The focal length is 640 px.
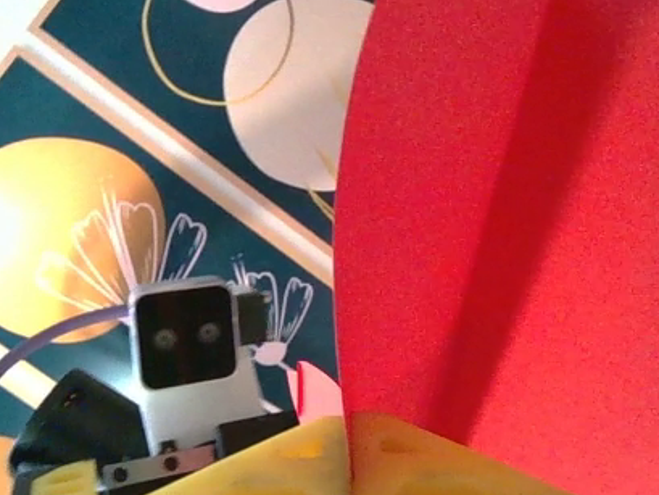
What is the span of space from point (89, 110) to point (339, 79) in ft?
1.022

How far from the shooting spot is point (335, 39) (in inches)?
31.34

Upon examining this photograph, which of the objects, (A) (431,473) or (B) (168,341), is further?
(B) (168,341)

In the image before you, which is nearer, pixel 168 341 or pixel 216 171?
pixel 168 341

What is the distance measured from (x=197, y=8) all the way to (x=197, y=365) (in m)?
0.613

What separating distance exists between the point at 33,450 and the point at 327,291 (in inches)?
21.36

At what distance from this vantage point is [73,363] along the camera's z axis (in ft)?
2.388

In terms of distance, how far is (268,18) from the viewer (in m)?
0.781

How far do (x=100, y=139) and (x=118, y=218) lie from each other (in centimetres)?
9.9

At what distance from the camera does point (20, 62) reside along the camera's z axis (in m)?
0.763

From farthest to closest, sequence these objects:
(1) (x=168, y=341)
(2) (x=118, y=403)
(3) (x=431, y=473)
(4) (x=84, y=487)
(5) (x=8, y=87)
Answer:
(5) (x=8, y=87)
(2) (x=118, y=403)
(1) (x=168, y=341)
(4) (x=84, y=487)
(3) (x=431, y=473)

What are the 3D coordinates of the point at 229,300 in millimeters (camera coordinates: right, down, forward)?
(-43, 23, 275)

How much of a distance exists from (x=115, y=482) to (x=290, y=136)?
596 mm

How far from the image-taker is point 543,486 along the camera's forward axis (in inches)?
2.75

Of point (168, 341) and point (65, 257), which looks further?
point (65, 257)

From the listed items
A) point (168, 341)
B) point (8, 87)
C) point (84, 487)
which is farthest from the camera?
point (8, 87)

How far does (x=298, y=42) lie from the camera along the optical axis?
79.0cm

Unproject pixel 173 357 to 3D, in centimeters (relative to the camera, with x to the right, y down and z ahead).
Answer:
(-6.5, 4.6, 26.9)

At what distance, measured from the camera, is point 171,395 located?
10.66 inches

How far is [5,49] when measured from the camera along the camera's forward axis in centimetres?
76.4

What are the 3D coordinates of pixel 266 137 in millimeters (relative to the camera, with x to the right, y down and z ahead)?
(-79, -139, 799)

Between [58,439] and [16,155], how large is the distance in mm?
566

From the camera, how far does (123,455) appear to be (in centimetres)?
31.6
